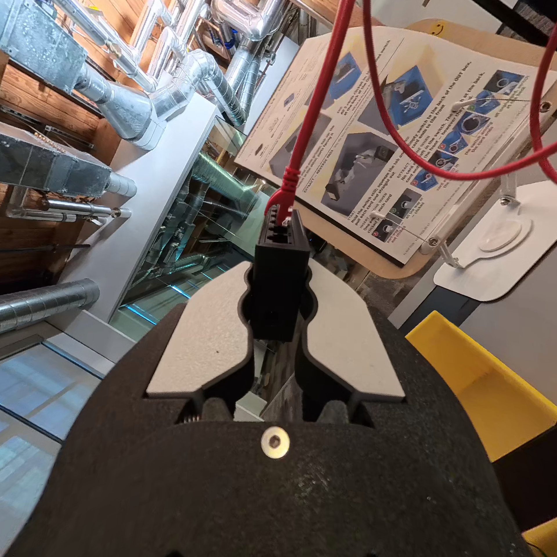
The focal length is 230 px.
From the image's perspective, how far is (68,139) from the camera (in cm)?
235.8

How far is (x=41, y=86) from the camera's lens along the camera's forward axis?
6.419 ft

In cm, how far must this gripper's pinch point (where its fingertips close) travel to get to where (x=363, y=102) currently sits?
37.3

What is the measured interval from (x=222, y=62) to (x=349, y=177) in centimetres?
436.9

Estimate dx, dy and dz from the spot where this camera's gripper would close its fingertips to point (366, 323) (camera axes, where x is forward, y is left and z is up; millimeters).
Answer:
(-58, -33, -25)

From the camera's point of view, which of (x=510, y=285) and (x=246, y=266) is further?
(x=510, y=285)

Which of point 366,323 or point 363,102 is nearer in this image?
point 366,323

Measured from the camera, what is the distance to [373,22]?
207.3cm

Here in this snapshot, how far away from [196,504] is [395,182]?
1.327 feet

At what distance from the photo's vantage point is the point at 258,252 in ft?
0.34

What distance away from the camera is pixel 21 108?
192.0 centimetres

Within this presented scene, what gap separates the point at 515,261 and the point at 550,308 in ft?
0.32

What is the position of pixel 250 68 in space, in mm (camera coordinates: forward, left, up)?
(3025, 362, 2717)

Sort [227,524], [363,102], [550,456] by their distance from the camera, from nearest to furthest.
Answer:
1. [227,524]
2. [550,456]
3. [363,102]

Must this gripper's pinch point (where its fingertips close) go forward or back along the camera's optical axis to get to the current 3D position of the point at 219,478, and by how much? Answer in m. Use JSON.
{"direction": "back", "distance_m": 0.100}

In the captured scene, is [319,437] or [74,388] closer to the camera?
[319,437]

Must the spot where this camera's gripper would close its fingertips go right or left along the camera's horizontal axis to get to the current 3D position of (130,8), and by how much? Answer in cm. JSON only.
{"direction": "left", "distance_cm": 139.3}

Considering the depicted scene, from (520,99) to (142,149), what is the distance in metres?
3.13

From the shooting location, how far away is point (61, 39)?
1405mm

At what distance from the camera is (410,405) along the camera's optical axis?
0.199 ft

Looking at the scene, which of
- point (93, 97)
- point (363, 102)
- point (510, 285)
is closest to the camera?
point (510, 285)

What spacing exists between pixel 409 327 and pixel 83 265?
358.6cm

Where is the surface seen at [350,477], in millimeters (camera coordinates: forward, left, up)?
(45, -14, -38)

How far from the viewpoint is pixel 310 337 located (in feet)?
0.26

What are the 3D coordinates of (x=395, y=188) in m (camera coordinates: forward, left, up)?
(0.348, -0.174, 0.134)

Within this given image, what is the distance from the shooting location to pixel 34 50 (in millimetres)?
1331

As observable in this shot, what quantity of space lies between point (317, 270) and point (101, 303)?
363.9cm
